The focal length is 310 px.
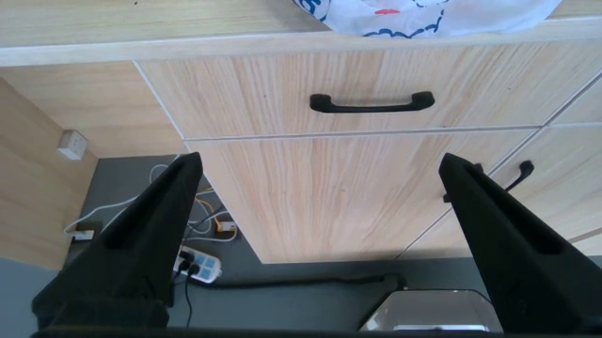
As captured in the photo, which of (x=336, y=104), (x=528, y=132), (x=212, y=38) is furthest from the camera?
(x=528, y=132)

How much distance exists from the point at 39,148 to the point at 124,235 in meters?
1.154

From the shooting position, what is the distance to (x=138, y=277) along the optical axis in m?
0.078

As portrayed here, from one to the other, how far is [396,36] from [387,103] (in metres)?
0.105

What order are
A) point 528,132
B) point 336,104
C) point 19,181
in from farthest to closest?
point 19,181, point 528,132, point 336,104

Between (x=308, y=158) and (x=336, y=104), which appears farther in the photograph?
(x=308, y=158)

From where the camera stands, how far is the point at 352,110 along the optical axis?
31.8 centimetres

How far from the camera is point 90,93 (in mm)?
913

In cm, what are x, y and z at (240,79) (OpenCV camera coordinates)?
(-5.5, -8.8, 29.4)

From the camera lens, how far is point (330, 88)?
1.010 ft

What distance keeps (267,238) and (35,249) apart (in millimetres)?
742

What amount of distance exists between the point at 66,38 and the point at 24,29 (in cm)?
4.1

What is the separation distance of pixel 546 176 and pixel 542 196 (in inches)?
3.99

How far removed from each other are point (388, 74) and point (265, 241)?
0.562m

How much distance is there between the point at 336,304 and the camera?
38.10 inches

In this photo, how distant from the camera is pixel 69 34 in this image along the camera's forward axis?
0.864 feet

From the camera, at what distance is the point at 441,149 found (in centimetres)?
41.8

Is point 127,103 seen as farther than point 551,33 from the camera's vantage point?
Yes

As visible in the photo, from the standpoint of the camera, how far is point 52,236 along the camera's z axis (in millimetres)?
991

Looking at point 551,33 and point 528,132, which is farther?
point 528,132

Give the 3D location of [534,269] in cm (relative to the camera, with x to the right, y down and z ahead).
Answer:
(5.8, 2.4, 7.6)

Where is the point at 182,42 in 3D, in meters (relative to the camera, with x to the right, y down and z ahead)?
(-0.096, -0.107, 0.257)

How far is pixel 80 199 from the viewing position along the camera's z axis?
1100 millimetres
